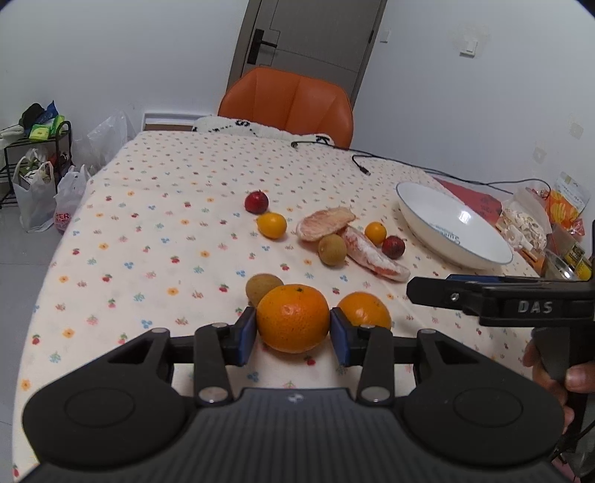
What depth would a depth sensor at the camera report for point <112, 60>? Round it. Tell me briefly.
Roughly 108 centimetres from the viewpoint.
The large round orange at <293, 317> is how far from the camera? Round it. Tell me briefly.
14 centimetres from the camera.
how far away is point <242, 458> from point <74, 307>
Round it. Tell me briefly.
Around 17 centimetres.
checking depth order, point <367, 246> or point <242, 458> nearer the camera? Tell me briefly.
Should be point <242, 458>.
Say the depth of the floral-clothed bench at <167, 223>. Round it. Tell me briefly.
About 24 centimetres.
Which lies at a shorter distance from the camera: point <74, 307> or point <402, 45>? Tell me briefly.
I'd say point <74, 307>.
How far is point <251, 245> from where the picture was taken? Round it. Tell me briefly.
25 centimetres, roughly.
From the camera, how far is point <213, 39>? Round it. Tell me briefly.
Around 124 centimetres.
